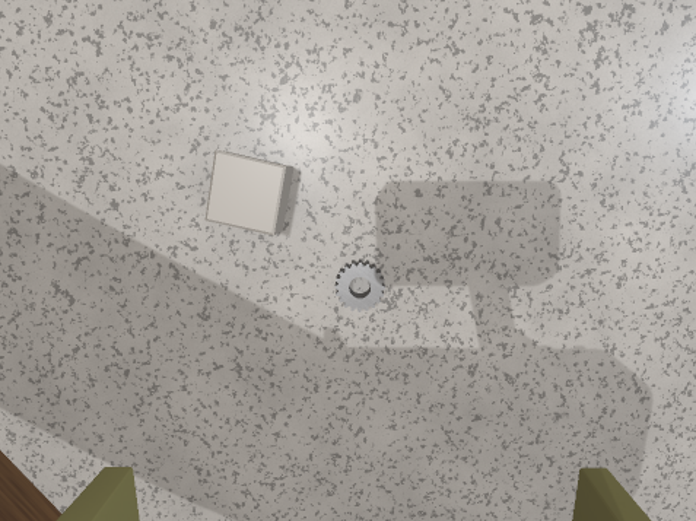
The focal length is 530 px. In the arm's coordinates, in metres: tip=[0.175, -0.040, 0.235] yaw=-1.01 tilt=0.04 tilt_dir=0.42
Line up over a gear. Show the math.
Gear: at (365, 296)
Spot straight below the gripper: (359, 290)
Gap right in the picture ≈ 0.003 m
Gap up in the picture ≈ -0.001 m
Picture right, in the arm's axes = (cos(yaw), sin(yaw)) = (cos(-1.01), sin(-1.01)) = (0.532, -0.847)
Picture up, in the arm's axes = (-sin(yaw), cos(yaw)) = (0.847, 0.532)
Move = gap right × picture right + gap up × picture up = 0.003 × (0.532, -0.847) + (-0.001) × (0.847, 0.532) = (0.001, -0.003) m
Goal = tip + move = (0.175, -0.040) + (0.001, -0.003) = (0.176, -0.043) m
Length of the move = √(0.001² + (-0.003)²) = 0.003 m
Already lined up (within 0.02 m)? 0.003 < 0.02, so yes
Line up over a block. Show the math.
Block: at (248, 193)
Spot straight below the gripper: (359, 290)
Gap right in the picture ≈ -0.051 m
Gap up in the picture ≈ 0.052 m
Picture right, in the arm's axes = (cos(yaw), sin(yaw)) = (cos(-1.01), sin(-1.01)) = (0.532, -0.847)
Picture up, in the arm's axes = (-sin(yaw), cos(yaw)) = (0.847, 0.532)
Move = gap right × picture right + gap up × picture up = -0.051 × (0.532, -0.847) + 0.052 × (0.847, 0.532) = (0.017, 0.071) m
Goal = tip + move = (0.175, -0.040) + (0.017, 0.071) = (0.192, 0.031) m
Length of the move = √(0.017² + 0.071²) = 0.073 m
Already lined up (within 0.02 m)? 0.073 ≥ 0.02, so no
